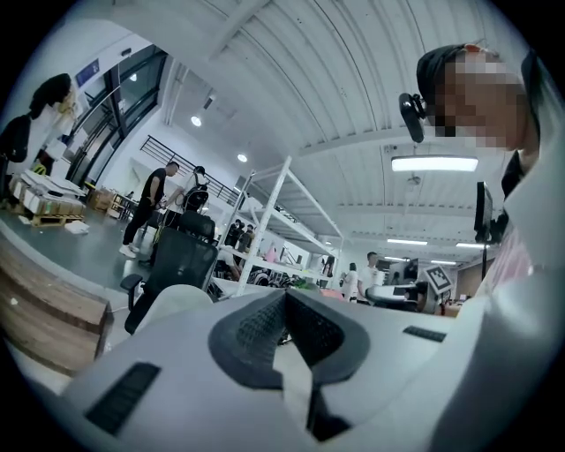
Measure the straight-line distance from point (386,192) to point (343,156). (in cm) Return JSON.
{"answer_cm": 125}

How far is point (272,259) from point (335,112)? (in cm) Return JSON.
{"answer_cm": 188}

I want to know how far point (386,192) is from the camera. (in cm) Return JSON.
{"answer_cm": 226}

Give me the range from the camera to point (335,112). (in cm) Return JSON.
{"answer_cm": 129}

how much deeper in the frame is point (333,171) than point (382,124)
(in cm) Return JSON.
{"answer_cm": 117}

